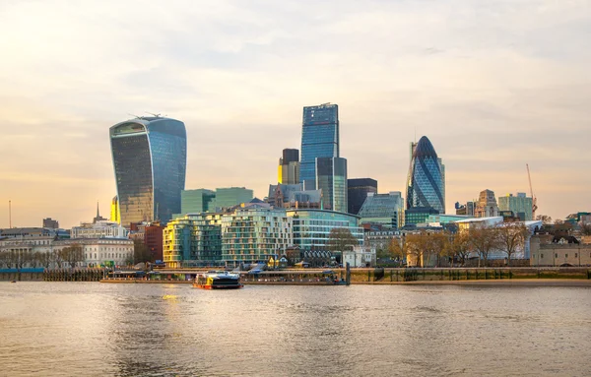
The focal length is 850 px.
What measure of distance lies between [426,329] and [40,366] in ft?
110

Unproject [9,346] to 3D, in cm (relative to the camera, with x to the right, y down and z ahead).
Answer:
(-2189, 1213, 6512)

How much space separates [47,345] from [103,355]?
8.43 m

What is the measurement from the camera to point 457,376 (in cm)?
5128

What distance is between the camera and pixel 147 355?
60250 millimetres

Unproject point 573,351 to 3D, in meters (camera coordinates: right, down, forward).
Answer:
(19.56, 11.49, 59.84)

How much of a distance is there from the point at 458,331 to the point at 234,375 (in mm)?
27095

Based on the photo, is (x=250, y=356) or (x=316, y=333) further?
(x=316, y=333)

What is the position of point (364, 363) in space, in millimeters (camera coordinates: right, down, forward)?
(4580, 11565, 56156)

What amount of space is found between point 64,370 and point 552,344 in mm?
35413

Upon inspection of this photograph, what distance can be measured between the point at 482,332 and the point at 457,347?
971 centimetres

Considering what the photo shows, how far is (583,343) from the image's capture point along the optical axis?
210 feet

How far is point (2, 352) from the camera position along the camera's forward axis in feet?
202

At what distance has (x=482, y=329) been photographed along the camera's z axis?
242 ft

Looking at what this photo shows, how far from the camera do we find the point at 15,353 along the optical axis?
201ft

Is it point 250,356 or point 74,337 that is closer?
point 250,356

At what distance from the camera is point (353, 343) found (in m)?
66.1

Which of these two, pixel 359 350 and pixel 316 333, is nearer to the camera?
pixel 359 350

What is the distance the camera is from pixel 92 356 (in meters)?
60.4

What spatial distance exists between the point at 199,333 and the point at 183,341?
5.55 m

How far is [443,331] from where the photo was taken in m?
72.6
